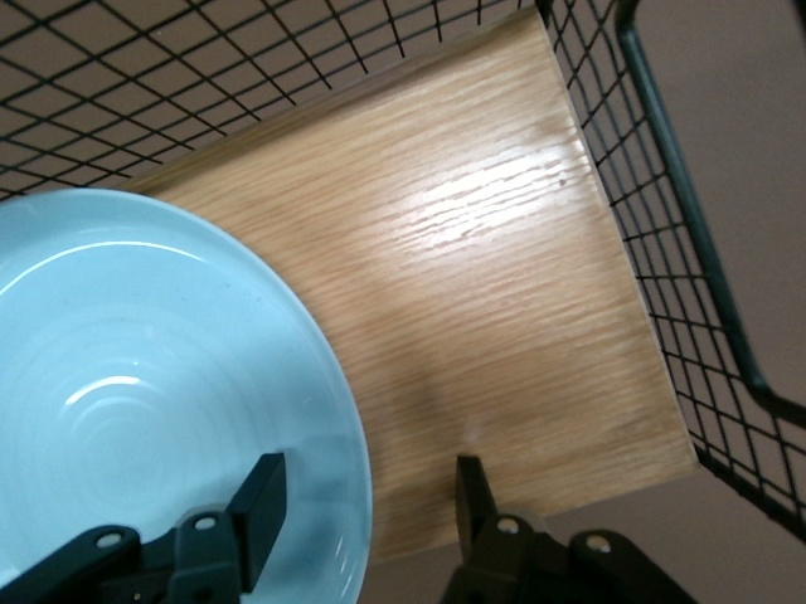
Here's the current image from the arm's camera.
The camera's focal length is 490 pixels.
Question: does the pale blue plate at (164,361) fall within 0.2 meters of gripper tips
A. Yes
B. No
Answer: A.

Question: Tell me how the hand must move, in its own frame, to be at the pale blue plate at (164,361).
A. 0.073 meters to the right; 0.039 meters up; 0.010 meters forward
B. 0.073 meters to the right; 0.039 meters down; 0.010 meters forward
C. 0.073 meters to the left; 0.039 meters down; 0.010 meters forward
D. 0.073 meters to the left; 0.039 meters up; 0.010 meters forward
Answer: D.

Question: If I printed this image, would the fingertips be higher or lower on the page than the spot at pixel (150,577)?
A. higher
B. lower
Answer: A.

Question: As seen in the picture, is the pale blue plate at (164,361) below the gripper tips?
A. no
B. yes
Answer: A.

